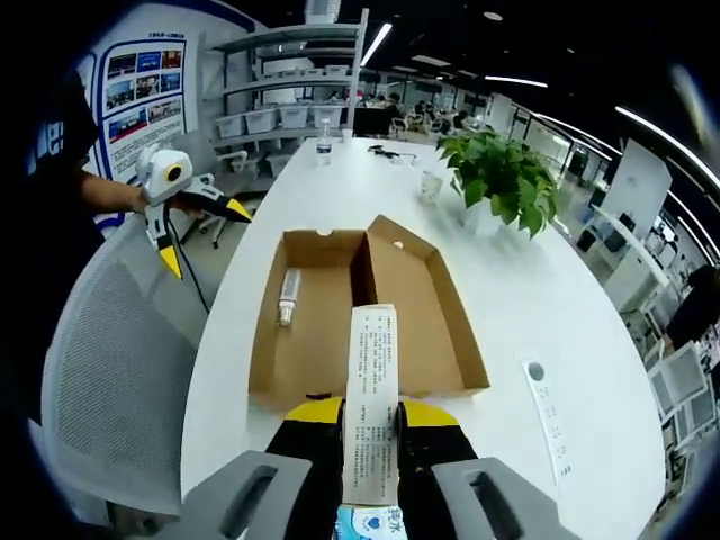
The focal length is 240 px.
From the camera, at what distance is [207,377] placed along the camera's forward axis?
283 mm

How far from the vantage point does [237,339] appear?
33.8cm

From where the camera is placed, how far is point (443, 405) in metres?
0.305

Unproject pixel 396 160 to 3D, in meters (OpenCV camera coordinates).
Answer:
(0.124, -0.629, 1.036)

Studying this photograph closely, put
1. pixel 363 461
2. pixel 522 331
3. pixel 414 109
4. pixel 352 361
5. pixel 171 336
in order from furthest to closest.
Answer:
pixel 414 109, pixel 522 331, pixel 171 336, pixel 352 361, pixel 363 461

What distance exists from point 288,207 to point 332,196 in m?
0.146

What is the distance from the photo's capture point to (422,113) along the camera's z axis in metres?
4.617

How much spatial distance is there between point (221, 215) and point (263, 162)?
2395 millimetres

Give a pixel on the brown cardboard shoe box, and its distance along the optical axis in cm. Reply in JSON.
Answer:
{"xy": [422, 326], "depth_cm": 34.1}

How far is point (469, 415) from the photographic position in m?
0.295

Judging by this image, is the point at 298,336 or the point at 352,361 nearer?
the point at 352,361

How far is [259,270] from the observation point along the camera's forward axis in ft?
1.466

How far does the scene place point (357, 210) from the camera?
0.645m

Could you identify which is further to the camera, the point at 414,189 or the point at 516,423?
the point at 414,189

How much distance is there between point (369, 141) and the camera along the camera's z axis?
134.7 centimetres

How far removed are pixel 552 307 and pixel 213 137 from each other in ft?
8.822

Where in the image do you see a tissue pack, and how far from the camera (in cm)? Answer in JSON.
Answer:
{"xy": [371, 411], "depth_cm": 11.0}

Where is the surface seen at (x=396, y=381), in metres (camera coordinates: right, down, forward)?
(0.014, 0.050, 0.120)

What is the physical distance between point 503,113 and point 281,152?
222.65 inches
